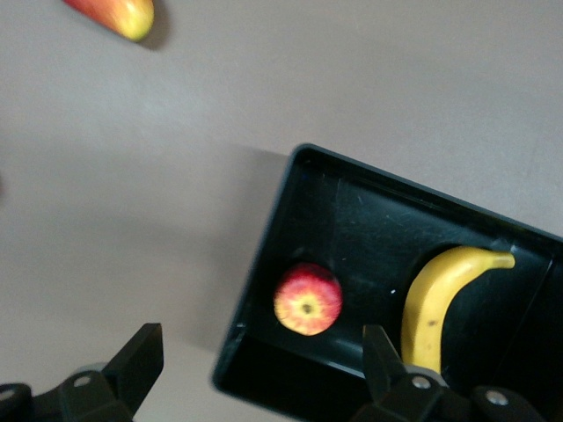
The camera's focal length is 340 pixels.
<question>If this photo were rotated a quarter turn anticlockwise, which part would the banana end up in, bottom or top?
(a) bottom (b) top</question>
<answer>(b)</answer>
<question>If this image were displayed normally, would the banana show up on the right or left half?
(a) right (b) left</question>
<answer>(a)</answer>
